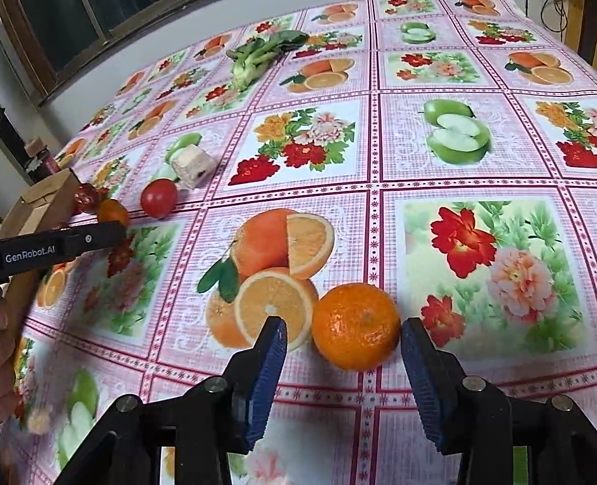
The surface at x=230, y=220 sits 8.2 inches from the camera.
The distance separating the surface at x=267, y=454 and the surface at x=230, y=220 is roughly 5.7 inches.
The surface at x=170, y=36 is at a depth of 45.8 inches.
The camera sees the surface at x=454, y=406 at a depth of 2.6 inches.
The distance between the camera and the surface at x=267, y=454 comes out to 4.6 inches.
